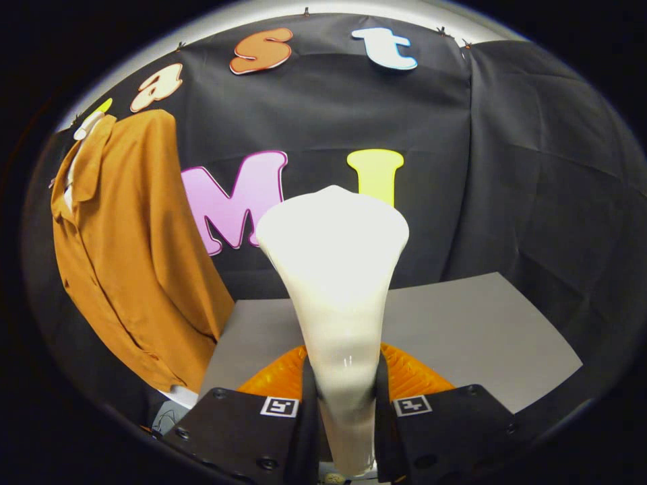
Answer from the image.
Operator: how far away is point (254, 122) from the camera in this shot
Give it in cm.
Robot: 51.6 cm
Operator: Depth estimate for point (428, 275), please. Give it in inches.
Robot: 31.2 in
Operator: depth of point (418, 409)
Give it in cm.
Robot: 5.2 cm
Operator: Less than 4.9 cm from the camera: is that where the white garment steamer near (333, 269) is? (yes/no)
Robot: No
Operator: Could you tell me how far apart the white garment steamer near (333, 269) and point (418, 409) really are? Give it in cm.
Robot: 8.2 cm
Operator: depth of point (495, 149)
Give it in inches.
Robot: 19.7 in
